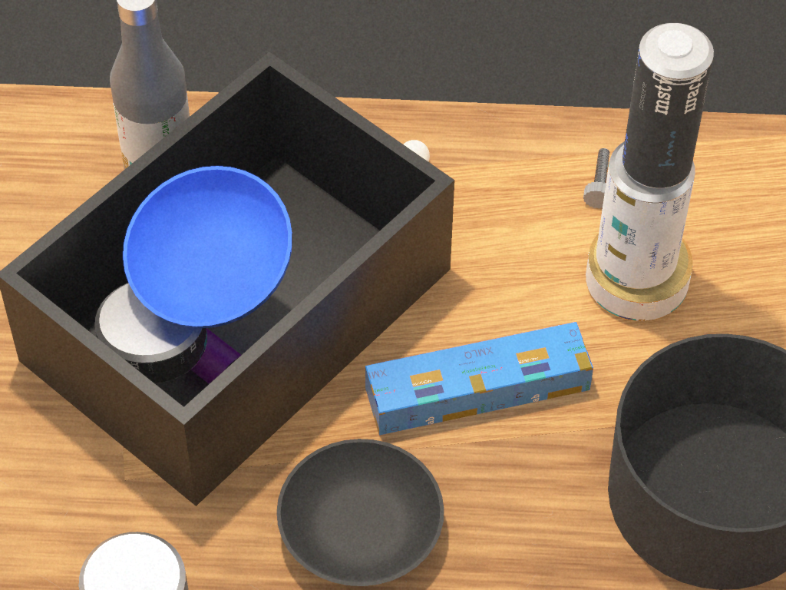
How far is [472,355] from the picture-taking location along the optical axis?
1628 mm

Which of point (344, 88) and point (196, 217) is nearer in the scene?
point (196, 217)

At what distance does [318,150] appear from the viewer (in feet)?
5.65

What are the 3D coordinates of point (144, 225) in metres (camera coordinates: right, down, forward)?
(-0.194, -0.054, 1.613)

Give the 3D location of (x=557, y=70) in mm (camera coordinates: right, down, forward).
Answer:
(220, -300, 2767)

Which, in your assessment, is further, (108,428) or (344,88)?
(344,88)

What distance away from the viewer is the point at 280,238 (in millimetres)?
1600

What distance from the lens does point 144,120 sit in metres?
1.65

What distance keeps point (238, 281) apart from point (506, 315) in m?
0.23

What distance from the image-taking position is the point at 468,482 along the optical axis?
1.60 metres

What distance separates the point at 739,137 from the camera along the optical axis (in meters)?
1.80

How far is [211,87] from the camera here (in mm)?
2747

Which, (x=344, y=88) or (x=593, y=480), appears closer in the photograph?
(x=593, y=480)

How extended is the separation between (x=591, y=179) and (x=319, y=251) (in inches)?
9.63

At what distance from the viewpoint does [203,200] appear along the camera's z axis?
162.7 centimetres

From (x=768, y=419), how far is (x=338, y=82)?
124.2cm

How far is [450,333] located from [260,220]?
0.610 ft
